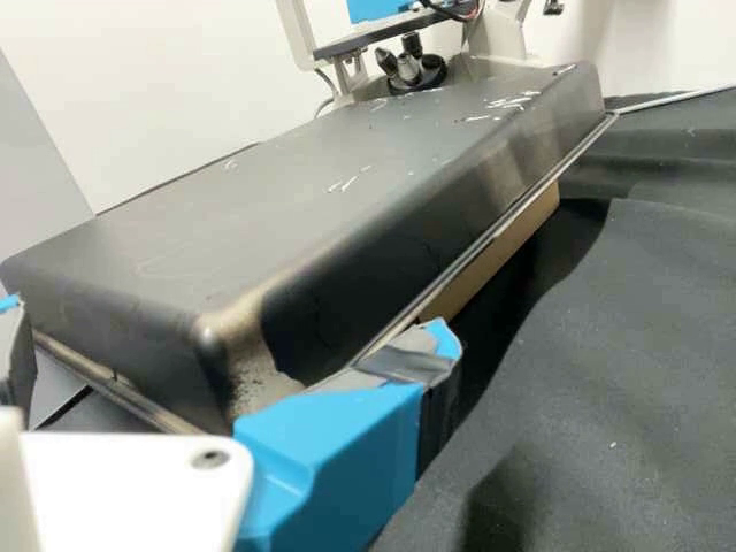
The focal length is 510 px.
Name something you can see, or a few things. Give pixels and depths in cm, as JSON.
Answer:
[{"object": "scuffed black tray", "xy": [312, 220], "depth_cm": 22.6}]

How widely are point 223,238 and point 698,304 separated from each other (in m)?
0.245

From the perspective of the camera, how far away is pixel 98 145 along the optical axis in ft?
3.419

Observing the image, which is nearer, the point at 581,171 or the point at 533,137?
the point at 533,137

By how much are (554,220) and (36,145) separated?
0.385 metres

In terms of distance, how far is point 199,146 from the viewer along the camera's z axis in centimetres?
119.4

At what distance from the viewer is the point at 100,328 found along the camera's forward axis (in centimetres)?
22.4

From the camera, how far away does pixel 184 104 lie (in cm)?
114.7

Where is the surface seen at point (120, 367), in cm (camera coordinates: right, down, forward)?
(-10.6, 3.9, 22.4)

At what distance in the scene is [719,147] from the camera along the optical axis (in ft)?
1.419

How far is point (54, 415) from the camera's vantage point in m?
0.374

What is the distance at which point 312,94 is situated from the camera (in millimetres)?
1055

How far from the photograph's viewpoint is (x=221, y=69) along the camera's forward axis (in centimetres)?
115.1

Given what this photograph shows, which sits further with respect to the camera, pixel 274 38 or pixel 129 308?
pixel 274 38

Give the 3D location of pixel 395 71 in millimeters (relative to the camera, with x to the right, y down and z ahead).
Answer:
(34, -235, 588)

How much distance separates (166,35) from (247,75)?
0.587 feet

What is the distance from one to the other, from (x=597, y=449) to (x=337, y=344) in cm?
11.8

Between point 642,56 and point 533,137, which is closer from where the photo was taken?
point 533,137
